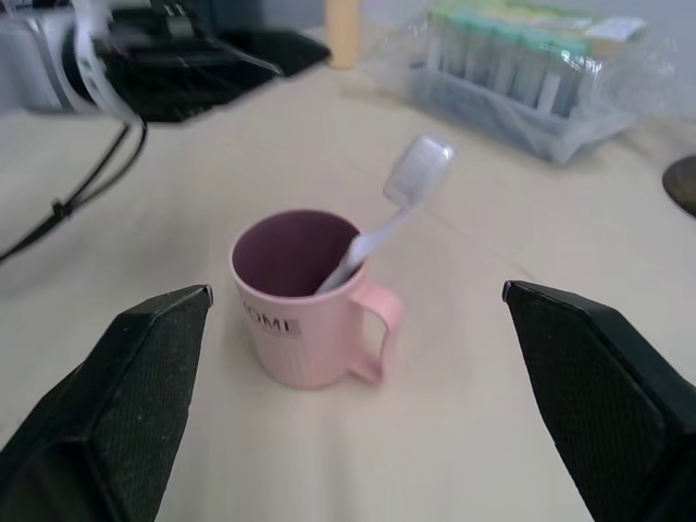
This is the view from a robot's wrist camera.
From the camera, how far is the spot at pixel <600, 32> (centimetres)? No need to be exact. 44 centimetres
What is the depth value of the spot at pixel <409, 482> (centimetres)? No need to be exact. 24 centimetres
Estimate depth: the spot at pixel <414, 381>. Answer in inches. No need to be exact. 11 inches
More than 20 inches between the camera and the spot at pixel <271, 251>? no
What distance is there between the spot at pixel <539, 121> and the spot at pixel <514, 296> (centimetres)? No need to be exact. 45 centimetres
